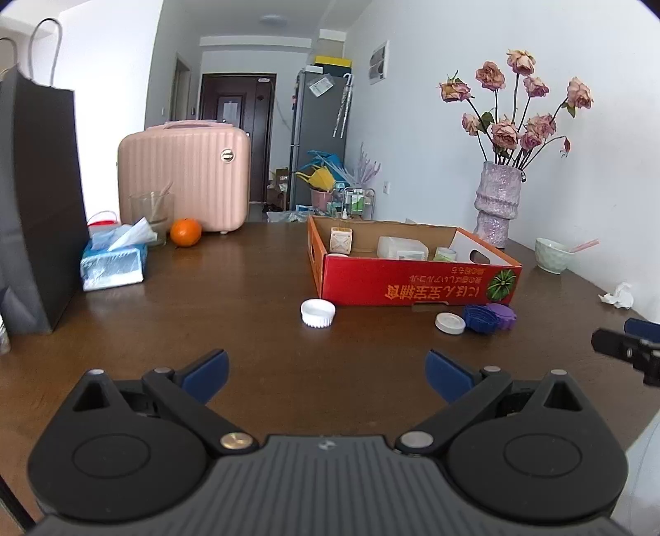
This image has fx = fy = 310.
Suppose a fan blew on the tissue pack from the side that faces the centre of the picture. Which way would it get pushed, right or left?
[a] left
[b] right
a
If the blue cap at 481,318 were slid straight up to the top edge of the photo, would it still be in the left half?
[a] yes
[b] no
b
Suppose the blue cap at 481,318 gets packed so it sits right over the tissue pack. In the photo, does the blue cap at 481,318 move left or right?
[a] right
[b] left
b
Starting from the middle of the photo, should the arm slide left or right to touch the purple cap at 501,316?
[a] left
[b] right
b
